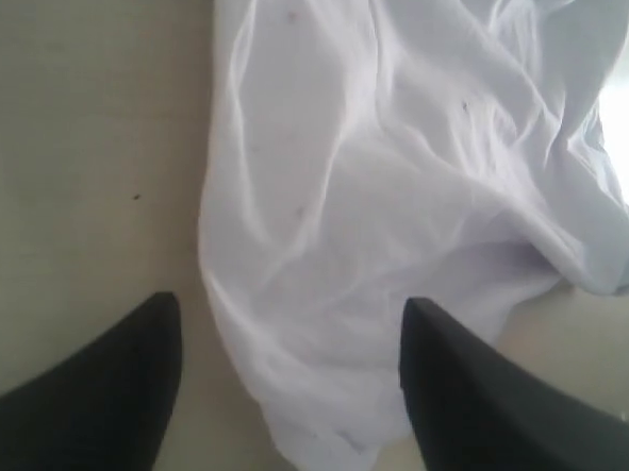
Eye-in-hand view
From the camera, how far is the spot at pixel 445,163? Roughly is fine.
Roughly 23cm from the viewpoint.
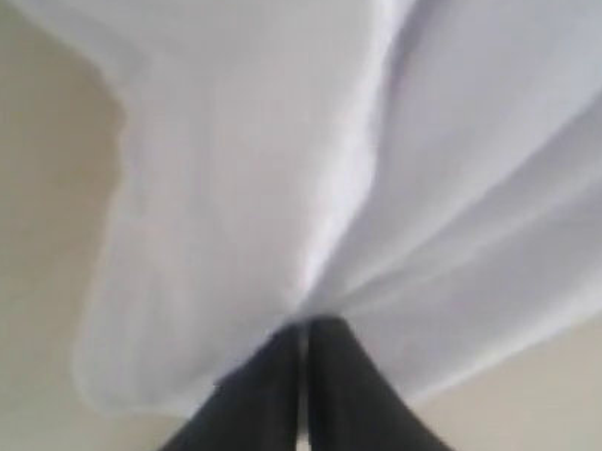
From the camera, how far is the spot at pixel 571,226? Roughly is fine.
Roughly 15cm from the viewpoint.
